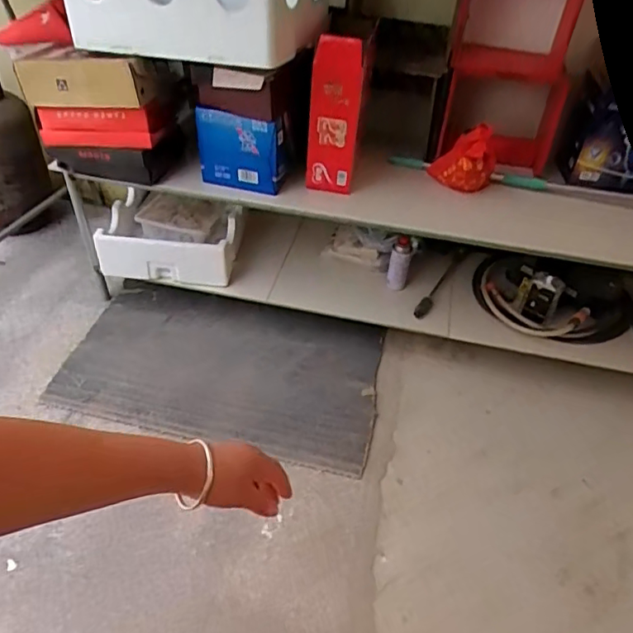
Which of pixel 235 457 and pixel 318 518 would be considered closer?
pixel 235 457

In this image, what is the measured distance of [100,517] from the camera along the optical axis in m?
1.381

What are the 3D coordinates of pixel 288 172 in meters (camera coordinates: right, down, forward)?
(-0.083, -0.435, 1.649)

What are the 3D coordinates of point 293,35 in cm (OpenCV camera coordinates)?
(-6.4, -78.8, 153.2)

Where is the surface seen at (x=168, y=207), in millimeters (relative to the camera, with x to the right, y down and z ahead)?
(-511, -379, 1893)

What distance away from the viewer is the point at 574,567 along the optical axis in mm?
1389

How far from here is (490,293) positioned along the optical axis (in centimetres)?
191.2

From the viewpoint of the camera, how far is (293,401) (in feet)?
5.592

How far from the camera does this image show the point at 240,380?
1.757m

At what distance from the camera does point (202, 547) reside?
1.370m

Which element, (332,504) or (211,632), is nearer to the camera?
(211,632)

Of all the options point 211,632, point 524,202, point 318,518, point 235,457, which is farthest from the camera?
point 524,202

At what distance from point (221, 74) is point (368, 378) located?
1.009m

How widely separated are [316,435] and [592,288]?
99.0 centimetres

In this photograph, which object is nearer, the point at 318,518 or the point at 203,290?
the point at 318,518

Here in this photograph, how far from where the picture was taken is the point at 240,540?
54.29 inches

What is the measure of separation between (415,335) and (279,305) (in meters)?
0.481

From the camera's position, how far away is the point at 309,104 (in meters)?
1.508

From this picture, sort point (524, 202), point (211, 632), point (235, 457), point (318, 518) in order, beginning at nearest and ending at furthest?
1. point (235, 457)
2. point (211, 632)
3. point (318, 518)
4. point (524, 202)

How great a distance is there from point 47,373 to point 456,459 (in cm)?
130.2

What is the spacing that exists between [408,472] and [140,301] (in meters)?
1.120

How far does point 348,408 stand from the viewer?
169.8 cm

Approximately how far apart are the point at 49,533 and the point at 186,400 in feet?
1.567
